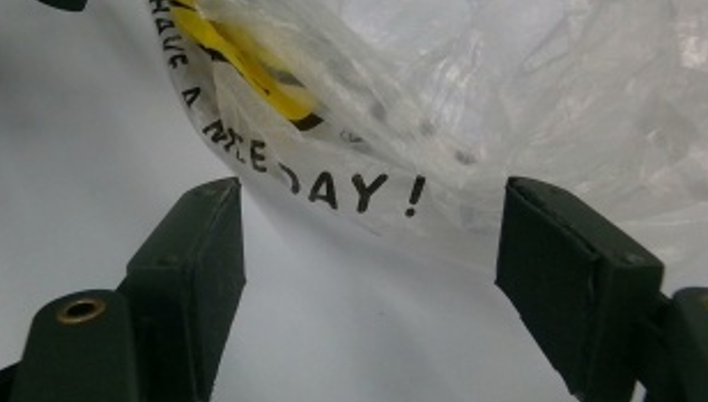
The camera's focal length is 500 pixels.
depth gap the spot at (270, 102) vs the spot at (72, 334) (centimetres) = 12.5
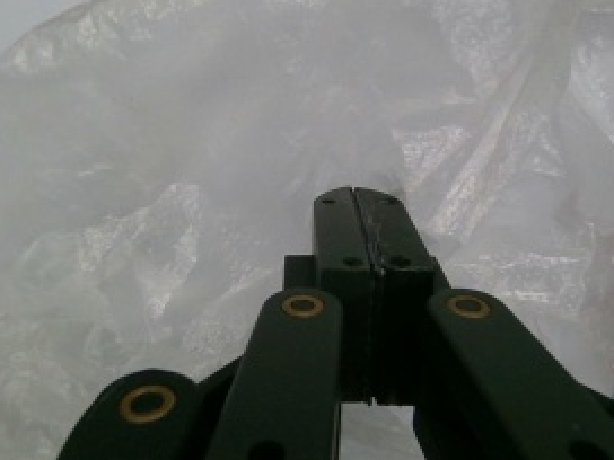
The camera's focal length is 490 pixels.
depth gap the spot at (37, 89) vs the spot at (448, 370) (centimetres) = 6.1
